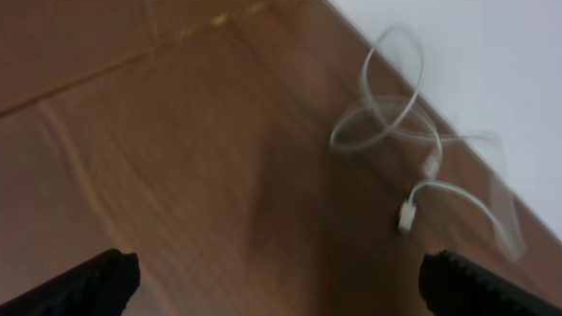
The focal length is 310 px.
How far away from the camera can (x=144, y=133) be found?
0.978 feet

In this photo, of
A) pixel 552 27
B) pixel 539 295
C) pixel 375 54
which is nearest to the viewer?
pixel 552 27

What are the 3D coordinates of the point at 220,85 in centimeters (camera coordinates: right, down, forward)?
(-6.5, -7.8, 33.7)

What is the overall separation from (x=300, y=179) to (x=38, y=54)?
0.892 ft

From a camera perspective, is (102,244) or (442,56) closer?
(102,244)

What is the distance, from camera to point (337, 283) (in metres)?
0.277

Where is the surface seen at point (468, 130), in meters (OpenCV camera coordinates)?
(0.212, -0.031, 0.348)

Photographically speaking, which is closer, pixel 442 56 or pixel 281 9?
pixel 442 56

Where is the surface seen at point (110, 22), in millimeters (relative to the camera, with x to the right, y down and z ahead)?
(-174, -138, 315)

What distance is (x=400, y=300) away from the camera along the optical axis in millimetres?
282

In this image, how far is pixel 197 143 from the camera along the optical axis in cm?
30.5

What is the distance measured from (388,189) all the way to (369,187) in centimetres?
2.2

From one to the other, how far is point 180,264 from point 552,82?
354 millimetres

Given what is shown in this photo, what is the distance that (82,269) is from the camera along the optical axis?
0.077m

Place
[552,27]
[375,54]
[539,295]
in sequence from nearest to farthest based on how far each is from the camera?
1. [552,27]
2. [539,295]
3. [375,54]

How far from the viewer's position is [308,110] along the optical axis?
13.66 inches

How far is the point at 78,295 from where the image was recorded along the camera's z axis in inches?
2.88

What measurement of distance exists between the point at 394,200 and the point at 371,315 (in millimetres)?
114

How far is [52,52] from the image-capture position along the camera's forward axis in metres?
0.290

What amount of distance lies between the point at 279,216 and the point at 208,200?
2.64 inches

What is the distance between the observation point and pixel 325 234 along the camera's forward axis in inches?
11.55

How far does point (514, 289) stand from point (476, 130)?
1.057 ft
